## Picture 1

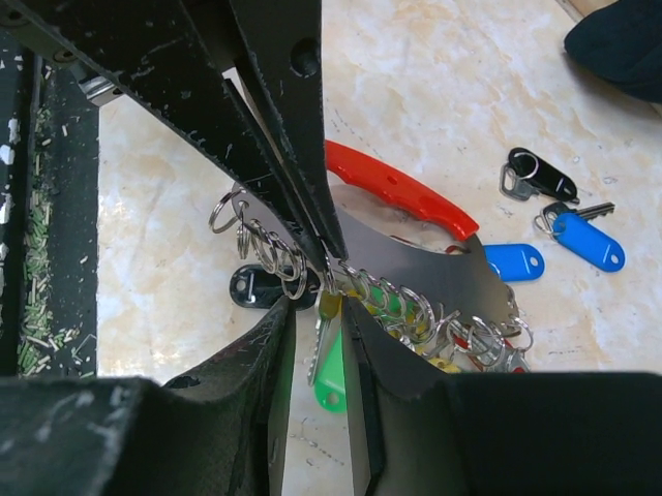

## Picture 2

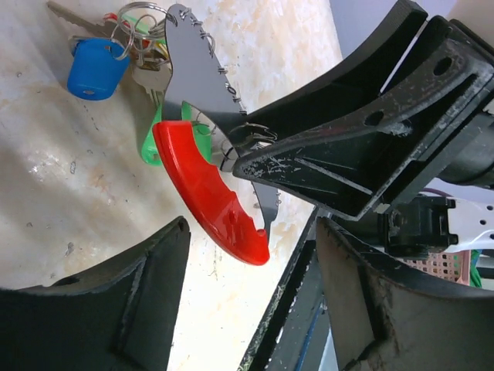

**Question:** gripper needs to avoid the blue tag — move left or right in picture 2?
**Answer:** right

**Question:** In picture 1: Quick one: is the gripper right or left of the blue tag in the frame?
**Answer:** left

